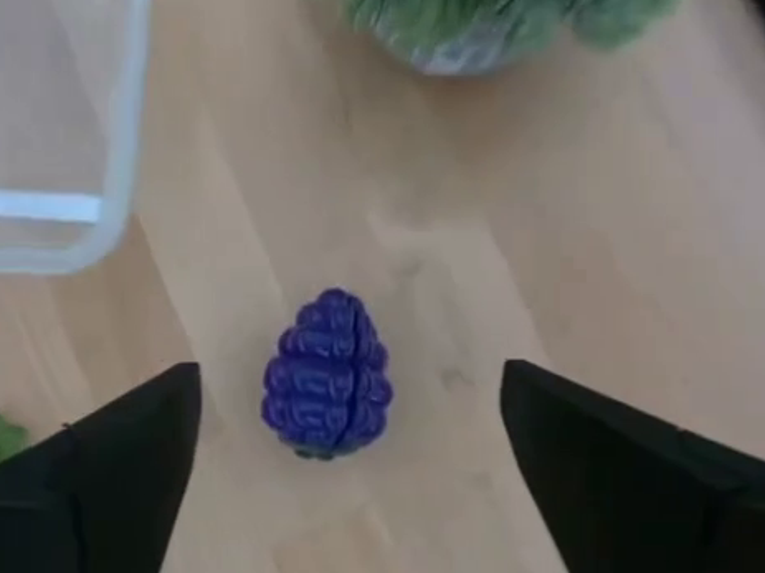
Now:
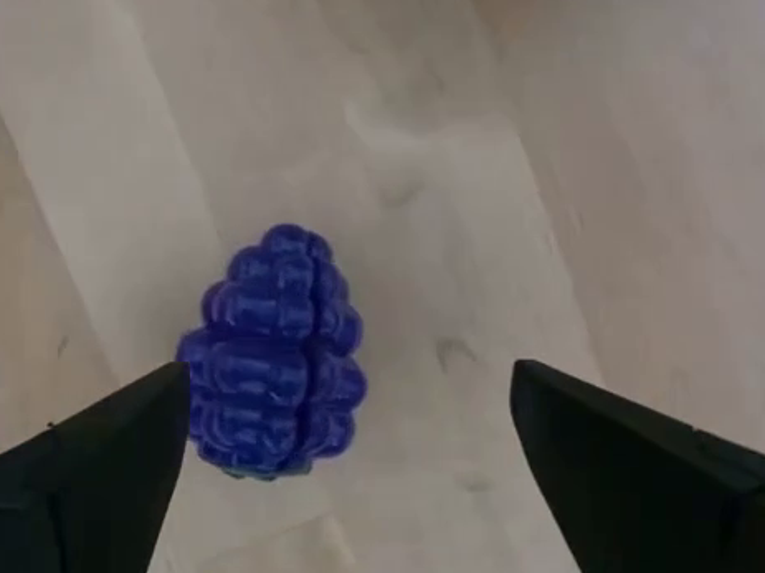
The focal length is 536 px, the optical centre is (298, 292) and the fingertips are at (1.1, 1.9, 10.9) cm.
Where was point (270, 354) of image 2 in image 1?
[328, 367]
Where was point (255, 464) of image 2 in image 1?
[320, 439]
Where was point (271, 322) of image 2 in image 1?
[329, 348]
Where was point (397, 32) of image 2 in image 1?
[398, 159]
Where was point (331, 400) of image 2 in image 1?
[369, 399]
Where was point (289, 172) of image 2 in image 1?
[330, 255]
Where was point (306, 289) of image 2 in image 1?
[350, 327]
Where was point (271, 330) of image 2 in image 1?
[329, 352]
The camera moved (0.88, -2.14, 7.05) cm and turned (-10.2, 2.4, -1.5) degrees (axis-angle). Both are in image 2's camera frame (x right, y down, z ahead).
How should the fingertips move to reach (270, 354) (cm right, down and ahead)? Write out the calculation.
Same point in image 1: (328, 367)
Lens distortion: small
With the camera's turn undone = (328, 367) rotated by (10.2, -2.4, 1.5) degrees = (305, 272)
Disparity in y = 272 - 354 = -82 px
Pixels from centre = 272 - 292 = -20 px
Depth = (focal length · move down - pixels from centre · move ahead) / disparity = (536 · (-2.14) - (-20) · 7.05) / (-82) = (-1147.04 - (-141)) / (-82) = -1006.04 / (-82) = 12.3 cm
Right of the camera = (x - centre x) · depth / focal length = (270 - 298) · 12.3 / 536 = -0.6 cm
Down from the camera = (y - centre y) · depth / focal length = (354 - 292) · 12.3 / 536 = 1.4 cm
Offset = (right, down, depth) - fingertips = (-0.6, 1.4, 12.3) - (1.1, 1.9, 10.9) = (-1.7, -0.5, 1.4) cm
If I closed now, would that point be between the fingertips? maybe
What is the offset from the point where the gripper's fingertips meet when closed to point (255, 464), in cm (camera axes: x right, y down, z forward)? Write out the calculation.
Same point in image 1: (320, 439)
Lens distortion: small
With the camera's turn undone = (320, 439) rotated by (10.2, -2.4, 1.5) degrees = (295, 340)
Disparity in y = 340 - 464 = -124 px
Pixels from centre = 340 - 292 = 48 px
Depth = (focal length · move down - pixels from centre · move ahead) / disparity = (536 · (-2.14) - 48 · 7.05) / (-124) = (-1147.04 - 338.4) / (-124) = -1485.44 / (-124) = 12.0 cm
Right of the camera = (x - centre x) · depth / focal length = (255 - 298) · 12.0 / 536 = -1.0 cm
Down from the camera = (y - centre y) · depth / focal length = (464 - 292) · 12.0 / 536 = 3.9 cm
Offset = (right, down, depth) - fingertips = (-1.0, 3.9, 12.0) - (1.1, 1.9, 10.9) = (-2.1, 2.0, 1.1) cm
If I closed now, would that point be between the fingertips? no
